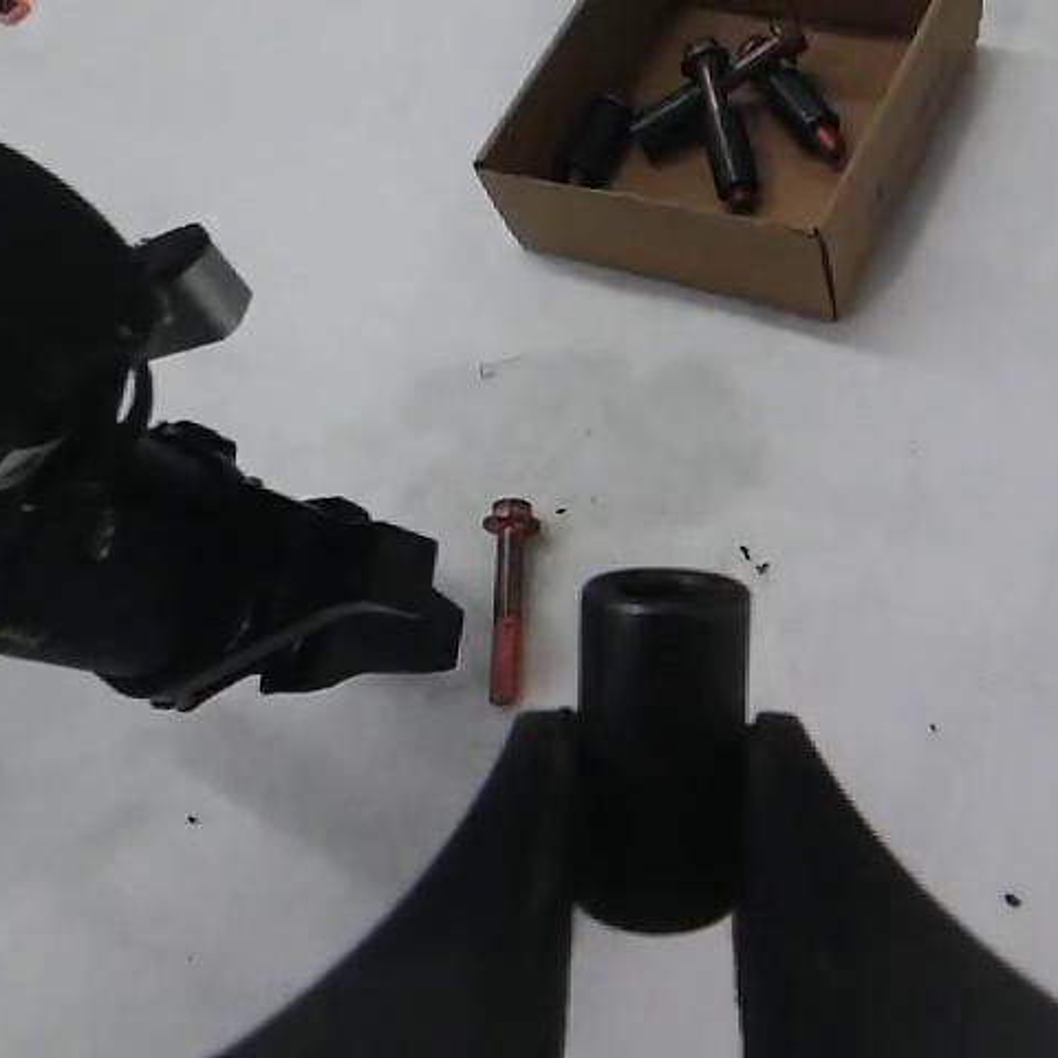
The true length of the sleeve, not its pixel size, is 3.5 centimetres.
To grasp the sleeve, the gripper must open about 1.6 centimetres.
Ranking the cardboard box and the sleeve by depth, the farther comes out as the cardboard box.
Taking depth into account, the cardboard box at (666,232) and the sleeve at (664,649) are 32.8 centimetres apart.
